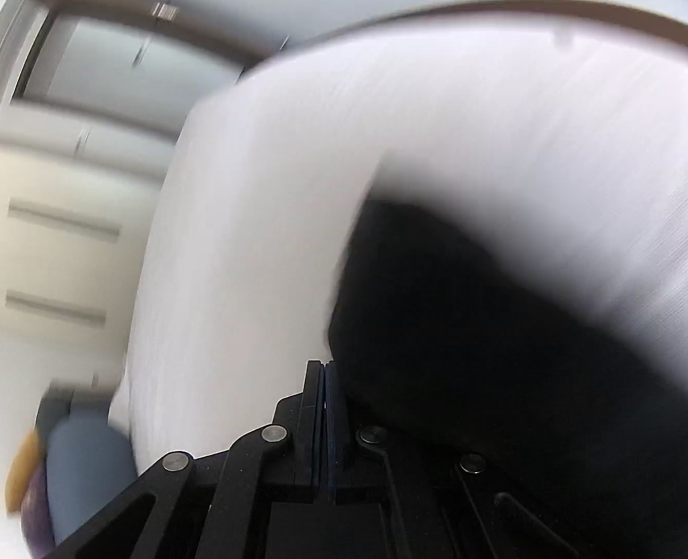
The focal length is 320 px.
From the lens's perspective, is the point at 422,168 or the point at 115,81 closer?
the point at 422,168

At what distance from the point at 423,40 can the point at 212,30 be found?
2024mm

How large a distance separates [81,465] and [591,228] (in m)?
1.322

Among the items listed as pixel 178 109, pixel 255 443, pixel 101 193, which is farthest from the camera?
pixel 178 109

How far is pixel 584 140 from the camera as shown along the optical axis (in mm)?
87

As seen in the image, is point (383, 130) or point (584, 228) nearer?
point (584, 228)

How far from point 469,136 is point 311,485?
145mm

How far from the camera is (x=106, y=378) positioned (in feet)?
7.108

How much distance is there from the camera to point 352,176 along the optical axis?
0.190 meters

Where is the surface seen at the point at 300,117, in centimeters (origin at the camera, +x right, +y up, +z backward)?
(-3.8, 14.5, -26.0)

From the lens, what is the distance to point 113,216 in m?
1.868

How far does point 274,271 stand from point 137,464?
1.219 m

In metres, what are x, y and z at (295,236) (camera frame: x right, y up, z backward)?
(-0.035, 0.032, -0.231)

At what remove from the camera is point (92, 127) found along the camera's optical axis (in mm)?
1772

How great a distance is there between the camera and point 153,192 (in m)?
1.945

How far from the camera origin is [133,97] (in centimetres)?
222.1

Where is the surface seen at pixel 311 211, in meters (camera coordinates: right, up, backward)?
(-0.022, 0.047, -0.220)

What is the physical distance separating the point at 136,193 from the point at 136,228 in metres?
0.274

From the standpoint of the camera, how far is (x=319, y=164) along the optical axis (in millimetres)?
222

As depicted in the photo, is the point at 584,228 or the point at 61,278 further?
the point at 61,278

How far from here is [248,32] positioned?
4.972 feet

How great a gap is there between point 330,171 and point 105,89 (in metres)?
3.392

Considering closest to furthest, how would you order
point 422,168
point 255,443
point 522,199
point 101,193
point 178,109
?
point 255,443
point 522,199
point 422,168
point 101,193
point 178,109
